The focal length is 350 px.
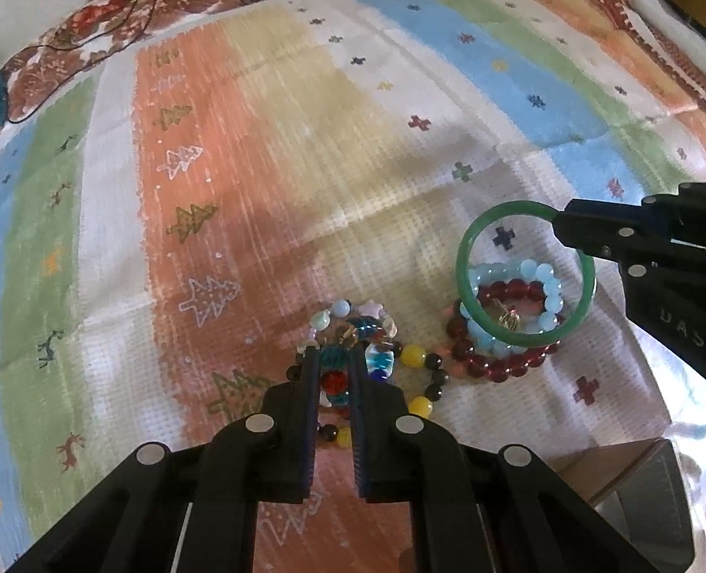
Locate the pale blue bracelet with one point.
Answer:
(527, 273)

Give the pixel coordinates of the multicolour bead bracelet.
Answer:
(373, 353)

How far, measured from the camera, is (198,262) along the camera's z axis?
219 millimetres

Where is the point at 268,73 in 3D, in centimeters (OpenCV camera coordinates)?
(-8.3, -21.3, 29.7)

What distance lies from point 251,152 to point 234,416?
19.6 cm

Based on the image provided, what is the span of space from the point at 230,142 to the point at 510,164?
0.742 feet

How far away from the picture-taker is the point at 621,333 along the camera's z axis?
0.187m

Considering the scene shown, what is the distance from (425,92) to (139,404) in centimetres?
33.0

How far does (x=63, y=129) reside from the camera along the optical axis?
29.1cm

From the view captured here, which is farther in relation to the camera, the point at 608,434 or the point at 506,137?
the point at 506,137

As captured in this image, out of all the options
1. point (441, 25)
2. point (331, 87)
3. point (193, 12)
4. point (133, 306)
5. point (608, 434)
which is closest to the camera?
point (608, 434)

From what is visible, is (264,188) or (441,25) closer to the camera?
(264,188)

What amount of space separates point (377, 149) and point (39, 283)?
30.8 centimetres

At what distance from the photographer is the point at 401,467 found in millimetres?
68

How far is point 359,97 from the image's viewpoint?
27.4 cm

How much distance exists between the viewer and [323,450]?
17.5cm

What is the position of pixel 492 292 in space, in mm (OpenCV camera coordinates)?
(85, 4, 203)

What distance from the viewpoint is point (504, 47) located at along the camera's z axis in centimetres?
31.8

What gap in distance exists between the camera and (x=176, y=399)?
18.3 cm
